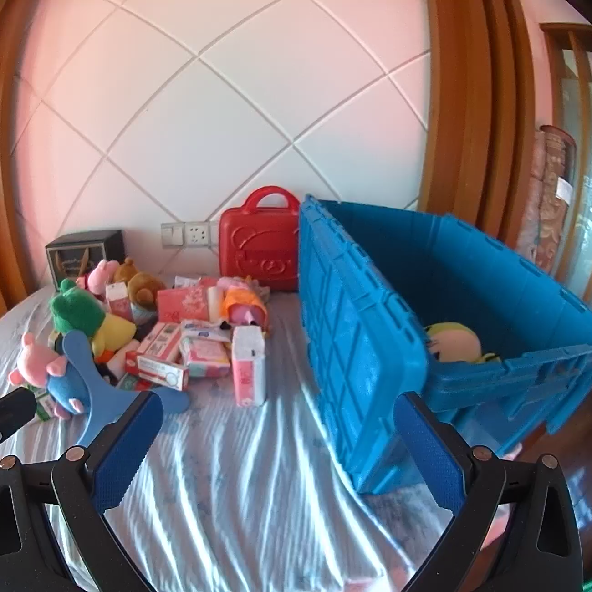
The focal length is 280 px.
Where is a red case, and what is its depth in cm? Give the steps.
Pixel: (257, 239)
Edges: (257, 279), (259, 188)
Size in pixels = sqrt((259 - 257)^2 + (279 - 188)^2) = 91 px
Real size: about 24.7 cm
Depth = focal length * real size / size in pixels = 280 * 24.7 / 91 = 76.0 cm
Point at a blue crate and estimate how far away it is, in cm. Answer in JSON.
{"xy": [353, 311], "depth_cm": 22.3}
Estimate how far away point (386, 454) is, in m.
0.202
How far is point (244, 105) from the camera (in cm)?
64.5
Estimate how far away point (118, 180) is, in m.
0.707
